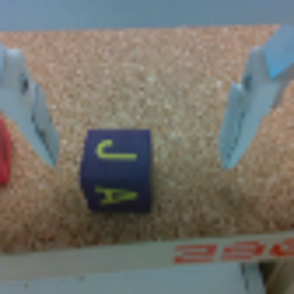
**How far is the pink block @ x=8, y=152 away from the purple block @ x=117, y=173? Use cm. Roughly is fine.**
8

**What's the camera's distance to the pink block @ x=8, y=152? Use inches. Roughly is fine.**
9

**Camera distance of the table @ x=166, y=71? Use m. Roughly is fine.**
0.28

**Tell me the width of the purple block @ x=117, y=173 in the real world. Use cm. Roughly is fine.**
3

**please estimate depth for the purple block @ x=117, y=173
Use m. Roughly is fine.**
0.17

